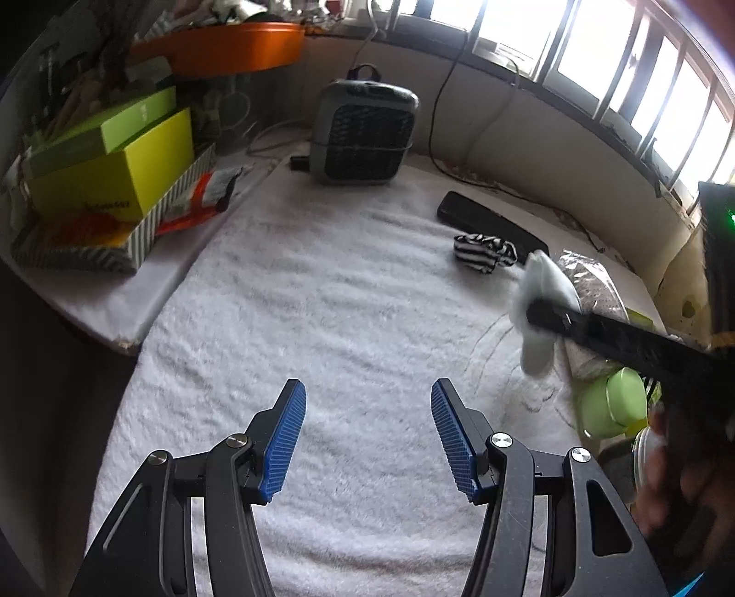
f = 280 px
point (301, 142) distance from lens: 0.38 m
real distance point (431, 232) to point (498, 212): 0.16 m
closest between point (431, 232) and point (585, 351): Point (585, 351)
